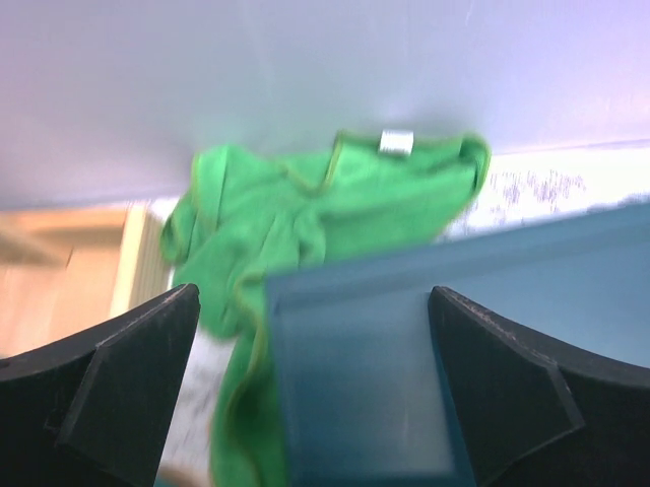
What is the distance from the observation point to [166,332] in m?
0.12

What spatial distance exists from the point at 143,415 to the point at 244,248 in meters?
0.20

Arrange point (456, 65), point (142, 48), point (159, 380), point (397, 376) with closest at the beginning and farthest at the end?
1. point (159, 380)
2. point (397, 376)
3. point (142, 48)
4. point (456, 65)

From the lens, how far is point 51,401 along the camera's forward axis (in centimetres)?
6.9

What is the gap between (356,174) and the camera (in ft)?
1.07

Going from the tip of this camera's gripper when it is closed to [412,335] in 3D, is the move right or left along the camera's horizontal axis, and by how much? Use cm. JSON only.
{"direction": "right", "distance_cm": 3.7}

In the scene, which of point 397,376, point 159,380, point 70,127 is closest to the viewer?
point 159,380

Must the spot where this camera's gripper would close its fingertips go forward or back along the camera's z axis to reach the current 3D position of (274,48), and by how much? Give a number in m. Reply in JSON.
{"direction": "forward", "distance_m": 0.087}

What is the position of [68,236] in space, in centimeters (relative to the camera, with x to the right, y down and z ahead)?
(-20.7, -0.9, 32.9)

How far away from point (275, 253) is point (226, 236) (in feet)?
0.13

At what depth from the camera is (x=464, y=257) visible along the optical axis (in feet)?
0.51

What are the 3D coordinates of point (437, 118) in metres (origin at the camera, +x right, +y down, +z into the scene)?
(0.094, -0.101, 0.312)

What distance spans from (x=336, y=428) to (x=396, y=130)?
0.25 meters

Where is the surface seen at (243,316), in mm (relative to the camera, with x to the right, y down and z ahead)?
(-54, 50, 290)

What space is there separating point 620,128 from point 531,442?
0.35 m

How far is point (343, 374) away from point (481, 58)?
21.9 cm

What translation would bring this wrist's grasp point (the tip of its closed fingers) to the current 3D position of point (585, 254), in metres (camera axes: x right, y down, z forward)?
(0.105, -0.015, 0.002)

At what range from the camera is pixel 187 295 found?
0.14 m

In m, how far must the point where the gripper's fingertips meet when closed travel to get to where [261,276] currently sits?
0.13

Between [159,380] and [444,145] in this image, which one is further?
[444,145]

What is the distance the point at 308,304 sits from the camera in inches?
6.20

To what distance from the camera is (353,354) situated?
5.85 inches

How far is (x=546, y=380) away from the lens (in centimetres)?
7.5

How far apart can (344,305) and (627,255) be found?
0.358 ft

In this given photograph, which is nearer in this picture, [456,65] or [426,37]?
[426,37]

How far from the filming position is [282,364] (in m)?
0.15
